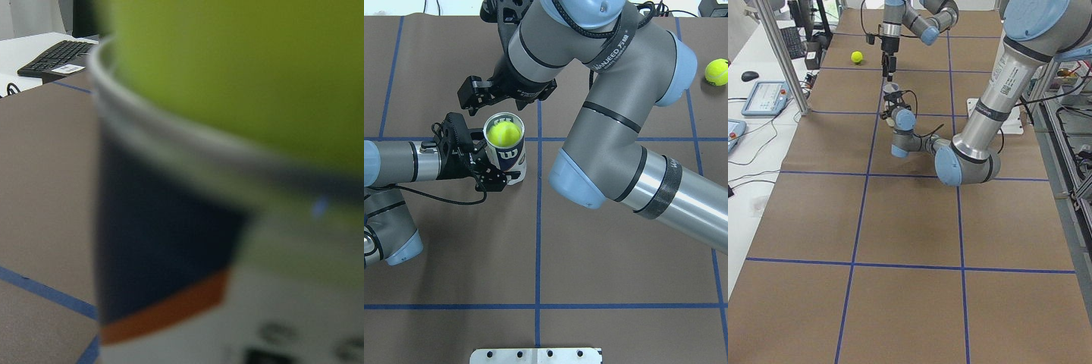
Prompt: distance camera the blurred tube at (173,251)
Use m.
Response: 0.131 metres

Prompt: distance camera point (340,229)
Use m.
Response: 0.125 metres

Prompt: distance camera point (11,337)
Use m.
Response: 0.241 metres

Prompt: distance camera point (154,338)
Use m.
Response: 0.125 metres

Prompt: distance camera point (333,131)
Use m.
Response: 0.188 metres

